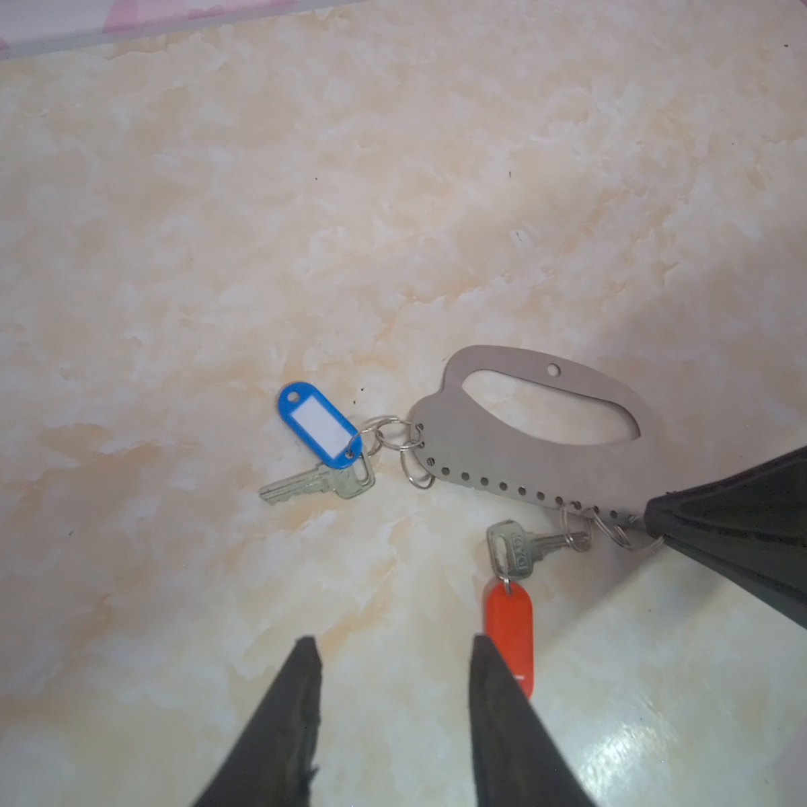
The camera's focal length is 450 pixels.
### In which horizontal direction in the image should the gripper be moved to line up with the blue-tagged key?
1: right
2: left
2

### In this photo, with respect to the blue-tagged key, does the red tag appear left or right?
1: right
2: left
1

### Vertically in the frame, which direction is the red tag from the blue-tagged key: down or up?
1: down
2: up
1

